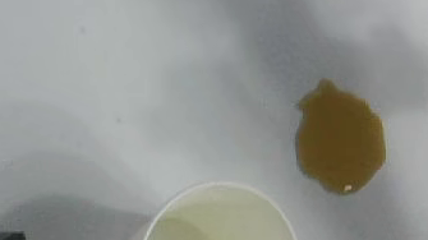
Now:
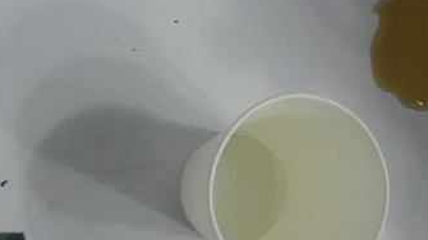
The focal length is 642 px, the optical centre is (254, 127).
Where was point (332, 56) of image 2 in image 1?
[259, 148]
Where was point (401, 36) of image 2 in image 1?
[321, 129]
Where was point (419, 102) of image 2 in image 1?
[339, 188]
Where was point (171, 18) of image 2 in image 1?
[113, 116]
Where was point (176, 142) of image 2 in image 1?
[115, 227]
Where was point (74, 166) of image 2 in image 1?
out of view
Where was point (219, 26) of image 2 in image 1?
[156, 122]
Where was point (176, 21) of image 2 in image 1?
[117, 118]
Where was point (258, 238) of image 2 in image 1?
out of view
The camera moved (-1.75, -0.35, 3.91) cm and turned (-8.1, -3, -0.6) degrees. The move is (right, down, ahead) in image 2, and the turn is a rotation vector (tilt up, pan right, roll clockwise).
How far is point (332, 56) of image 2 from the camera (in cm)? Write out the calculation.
Same point in image 1: (259, 148)
Lens distortion: small
Corrected for the turn = (259, 148) rotated by (8.1, 3, 0.6) degrees = (293, 57)
Shift in x = 293 - 332 = -39 px
Pixels from centre = 293 - 254 = 39 px
Depth = (focal length · move right - pixels from centre · move ahead) / shift = (642 · (-1.75) - 39 · 3.91) / (-39) = (-1123.5 - 152.49) / (-39) = -1275.99 / (-39) = 32.7 cm
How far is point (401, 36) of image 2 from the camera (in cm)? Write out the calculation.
Same point in image 1: (321, 129)
Lens distortion: small
Corrected for the turn = (321, 129) rotated by (8.1, 3, 0.6) degrees = (357, 38)
Shift in x = 357 - 401 = -44 px
Pixels from centre = 357 - 254 = 103 px
Depth = (focal length · move right - pixels from centre · move ahead) / shift = (642 · (-1.75) - 103 · 3.91) / (-44) = (-1123.5 - 402.73) / (-44) = -1526.23 / (-44) = 34.7 cm
